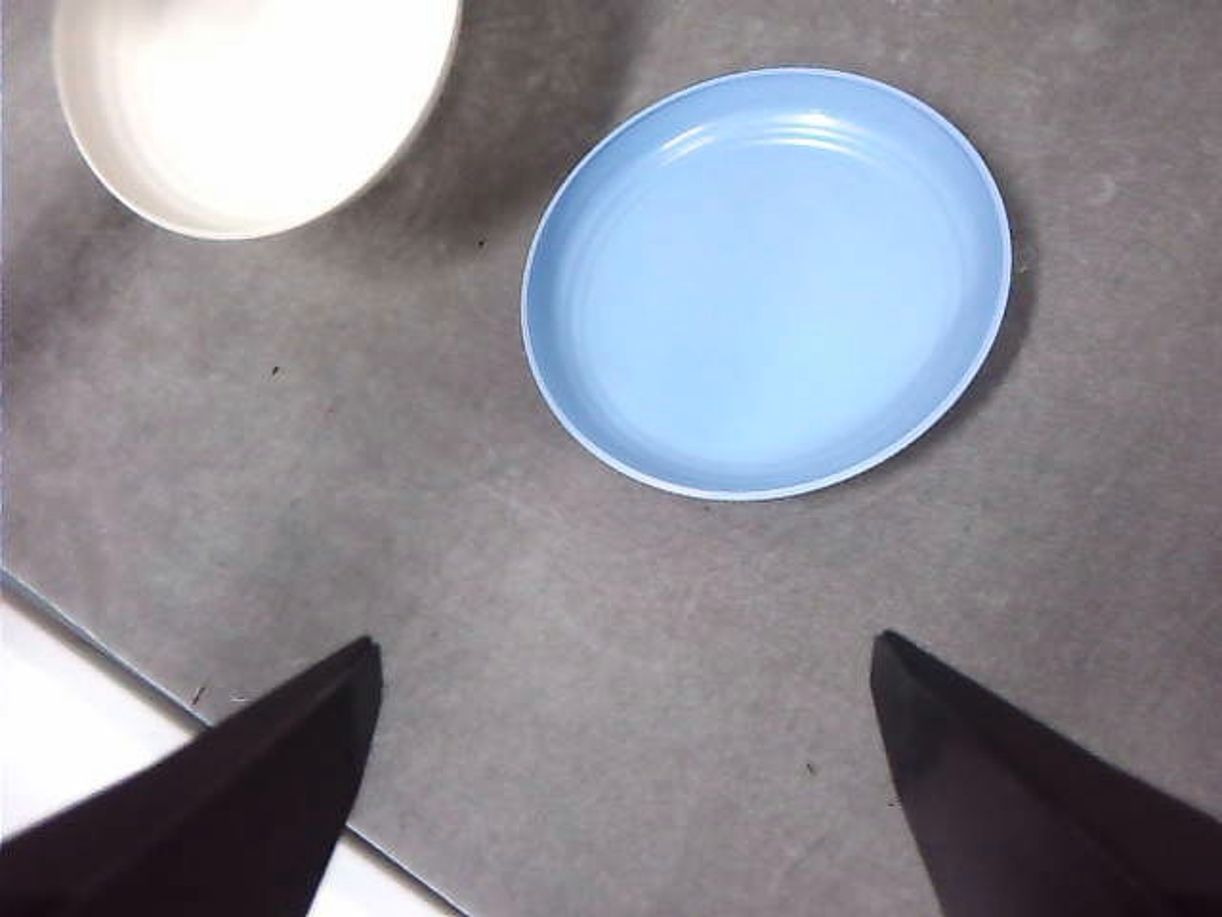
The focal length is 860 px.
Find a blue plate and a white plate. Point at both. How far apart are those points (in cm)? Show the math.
Blue plate: at (766, 287), depth ~ 37.0 cm
White plate: at (231, 119), depth ~ 42.2 cm
Difference in the image plane ~ 26.9 cm
Depth difference = 42.2 - 37.0 = 5.2 cm
Total distance = sqrt(difference in the image plane**2 + depth difference**2) = sqrt(26.9**2 + 5.2**2) = 27.4 cm
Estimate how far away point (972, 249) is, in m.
0.34
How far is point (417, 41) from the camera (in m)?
0.41
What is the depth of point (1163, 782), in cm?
28.0
